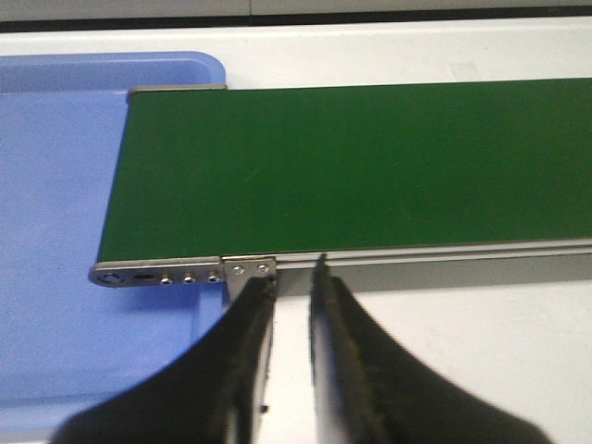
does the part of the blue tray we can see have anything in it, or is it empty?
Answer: it looks empty
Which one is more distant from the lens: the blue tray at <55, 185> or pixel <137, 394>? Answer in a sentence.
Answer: The blue tray at <55, 185> is farther.
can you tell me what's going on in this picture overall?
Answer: a long flat conveyor-like surface in a metal frame runs across a white table, with a blue tray over on the left. some dark, blurry gripper parts poke in from the bottom edge.
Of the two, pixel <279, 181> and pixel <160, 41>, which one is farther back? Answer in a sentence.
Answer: I think pixel <160, 41>.
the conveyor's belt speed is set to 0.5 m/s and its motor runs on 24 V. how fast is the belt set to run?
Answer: 0.5 m/s
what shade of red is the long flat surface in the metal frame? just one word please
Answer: green
